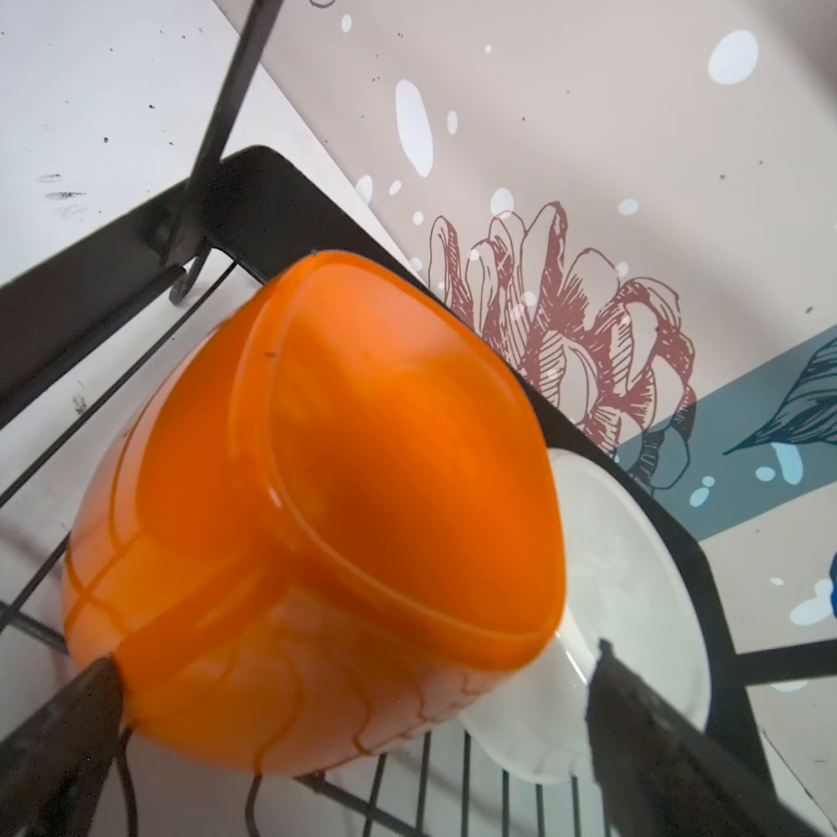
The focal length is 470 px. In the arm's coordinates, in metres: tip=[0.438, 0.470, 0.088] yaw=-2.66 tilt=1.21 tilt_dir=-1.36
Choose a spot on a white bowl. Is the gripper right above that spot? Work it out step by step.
White bowl: at (628, 600)
Going straight down, the gripper lands at: (351, 680)
Offset right in the image ≈ 0.111 m
Offset up in the image ≈ 0.032 m
Image right, in the arm's axes = (cos(yaw), sin(yaw)) = (cos(-2.66), sin(-2.66)) = (-0.886, -0.463)
Image up, in the arm's axes = (-sin(yaw), cos(yaw)) = (0.463, -0.886)
Move = offset right × image right + offset up × image up = 0.111 × (-0.886, -0.463) + 0.032 × (0.463, -0.886) = (-0.084, -0.080) m
New position = tip + move = (0.438, 0.470) + (-0.084, -0.080) = (0.354, 0.390) m
Length of the move = √((-0.084)² + (-0.080)²) = 0.116 m
Lined up (within 0.02 m)? 0.116 ≥ 0.02, so no
